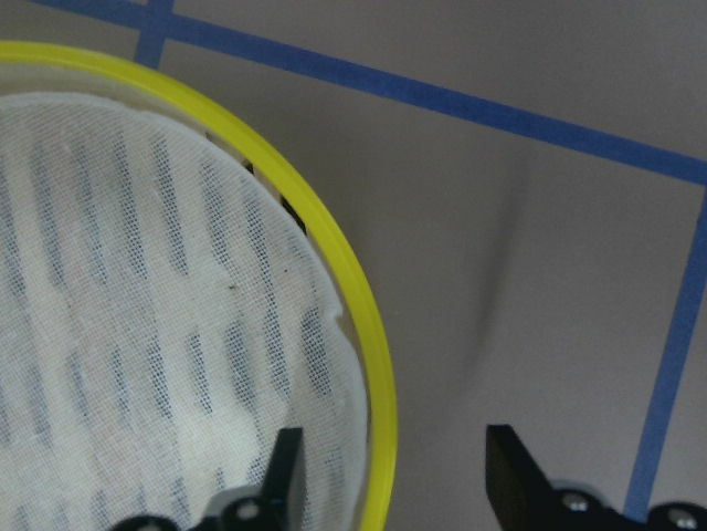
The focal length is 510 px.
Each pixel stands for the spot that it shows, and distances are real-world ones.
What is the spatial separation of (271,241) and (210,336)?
0.039 metres

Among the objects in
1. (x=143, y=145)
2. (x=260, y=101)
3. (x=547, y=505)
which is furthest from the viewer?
(x=260, y=101)

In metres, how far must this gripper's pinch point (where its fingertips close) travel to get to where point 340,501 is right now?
0.032

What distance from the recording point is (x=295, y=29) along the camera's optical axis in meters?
0.198

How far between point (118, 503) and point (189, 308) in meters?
0.073

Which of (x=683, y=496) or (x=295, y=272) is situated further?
(x=683, y=496)

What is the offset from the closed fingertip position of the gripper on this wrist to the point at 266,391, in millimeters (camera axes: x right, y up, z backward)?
(-43, 15, -17)

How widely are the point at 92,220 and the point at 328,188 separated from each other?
0.085m

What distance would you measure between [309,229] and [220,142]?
5.2 centimetres

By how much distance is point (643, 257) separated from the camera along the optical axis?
204 millimetres

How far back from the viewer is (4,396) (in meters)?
0.178

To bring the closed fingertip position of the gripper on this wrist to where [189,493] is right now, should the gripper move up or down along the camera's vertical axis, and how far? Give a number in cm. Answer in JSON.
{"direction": "down", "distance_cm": 2.1}

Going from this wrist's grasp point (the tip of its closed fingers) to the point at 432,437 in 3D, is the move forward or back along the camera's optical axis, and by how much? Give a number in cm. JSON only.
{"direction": "forward", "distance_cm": 4.4}

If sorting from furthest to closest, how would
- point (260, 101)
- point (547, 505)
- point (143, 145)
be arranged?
point (260, 101)
point (143, 145)
point (547, 505)

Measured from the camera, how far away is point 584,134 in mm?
202

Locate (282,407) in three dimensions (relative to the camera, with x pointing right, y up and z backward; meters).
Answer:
(-0.027, -0.050, -0.177)

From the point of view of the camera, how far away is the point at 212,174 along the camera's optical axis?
0.568 feet

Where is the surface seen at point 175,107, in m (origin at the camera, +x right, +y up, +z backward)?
(-0.053, 0.044, -0.147)

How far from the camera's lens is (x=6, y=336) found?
0.581 ft

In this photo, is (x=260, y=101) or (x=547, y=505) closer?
(x=547, y=505)

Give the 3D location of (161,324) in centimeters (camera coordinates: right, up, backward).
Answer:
(-6.9, -2.2, -17.7)

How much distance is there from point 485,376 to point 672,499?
0.093 m

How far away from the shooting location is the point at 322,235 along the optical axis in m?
0.140

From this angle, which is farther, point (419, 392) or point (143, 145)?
point (419, 392)

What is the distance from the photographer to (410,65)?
199 millimetres

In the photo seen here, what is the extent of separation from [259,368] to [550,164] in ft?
0.447

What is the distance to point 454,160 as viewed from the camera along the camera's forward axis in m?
0.201
